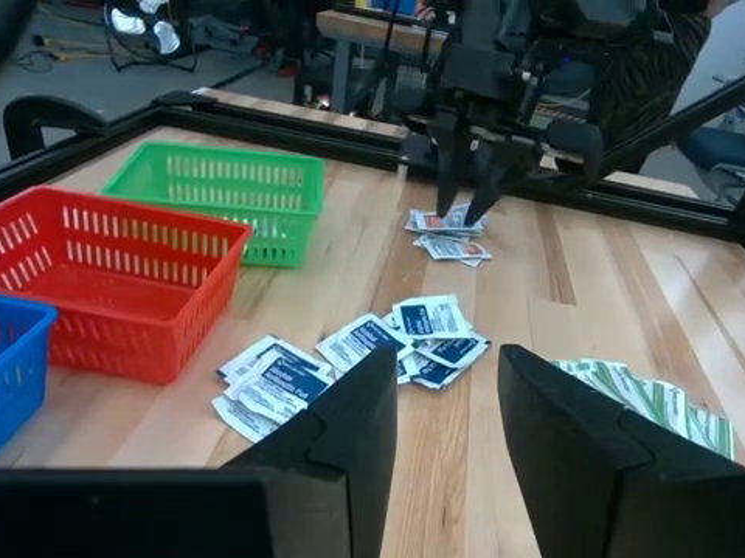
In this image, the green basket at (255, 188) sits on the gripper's left.
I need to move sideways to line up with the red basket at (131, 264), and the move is two hundred six millimetres left.
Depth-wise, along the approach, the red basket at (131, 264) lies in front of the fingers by two hundred forty-two millimetres.
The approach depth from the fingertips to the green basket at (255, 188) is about three hundred sixty-seven millimetres.
